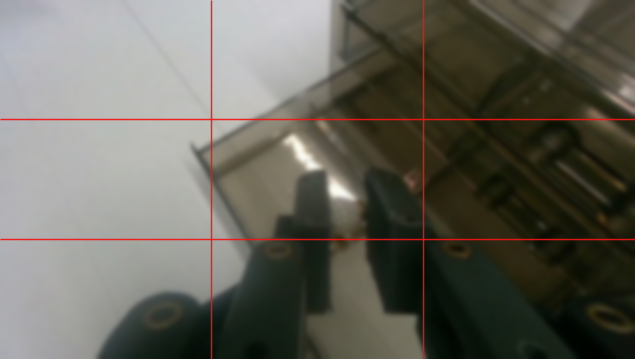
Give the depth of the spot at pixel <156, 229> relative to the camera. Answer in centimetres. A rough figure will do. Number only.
17
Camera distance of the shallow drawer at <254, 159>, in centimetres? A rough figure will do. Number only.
19
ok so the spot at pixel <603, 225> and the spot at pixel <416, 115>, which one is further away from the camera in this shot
spot at pixel <416, 115>
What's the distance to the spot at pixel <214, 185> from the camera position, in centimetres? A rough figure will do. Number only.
18
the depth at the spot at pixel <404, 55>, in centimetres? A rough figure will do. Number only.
13
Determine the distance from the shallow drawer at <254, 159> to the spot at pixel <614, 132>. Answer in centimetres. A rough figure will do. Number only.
15
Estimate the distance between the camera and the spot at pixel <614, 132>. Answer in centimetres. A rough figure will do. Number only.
8
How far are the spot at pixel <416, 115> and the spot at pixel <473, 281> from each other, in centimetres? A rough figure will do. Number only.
10
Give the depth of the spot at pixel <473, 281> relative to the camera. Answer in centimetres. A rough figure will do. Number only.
6
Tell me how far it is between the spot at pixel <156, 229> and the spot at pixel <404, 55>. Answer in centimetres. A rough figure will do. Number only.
15
